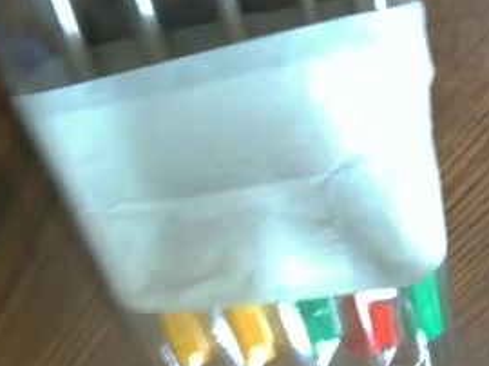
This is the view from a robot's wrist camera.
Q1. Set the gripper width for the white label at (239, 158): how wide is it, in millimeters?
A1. 68mm

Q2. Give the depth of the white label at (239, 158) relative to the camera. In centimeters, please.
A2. 10.3cm

